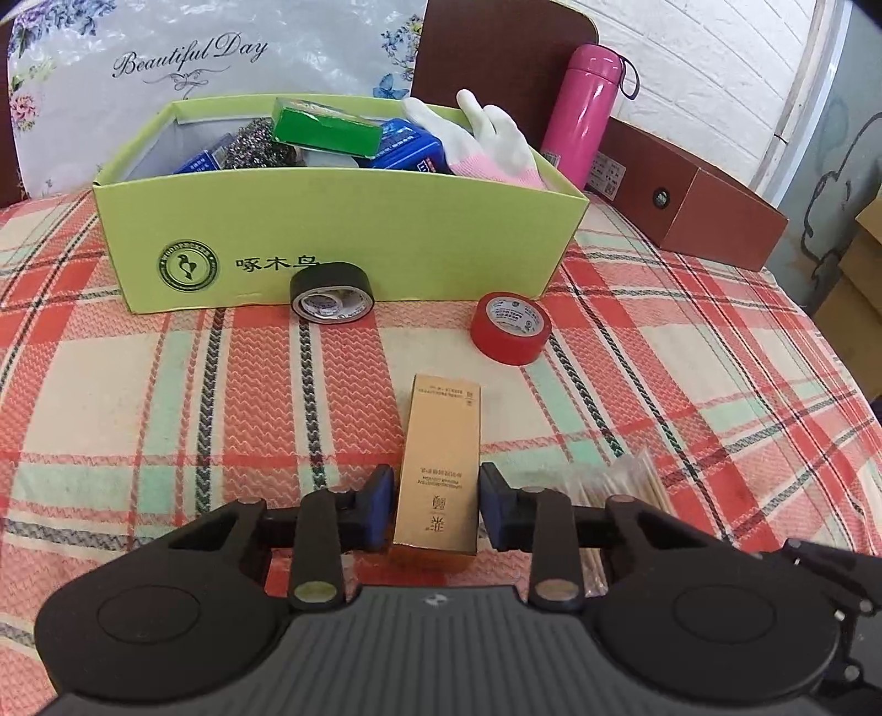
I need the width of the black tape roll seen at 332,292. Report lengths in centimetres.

around 4.4 cm

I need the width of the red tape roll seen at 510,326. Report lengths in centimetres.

around 4.4 cm

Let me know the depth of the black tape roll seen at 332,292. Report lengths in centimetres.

around 21.2 cm

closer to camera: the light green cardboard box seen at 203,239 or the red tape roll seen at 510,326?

the light green cardboard box

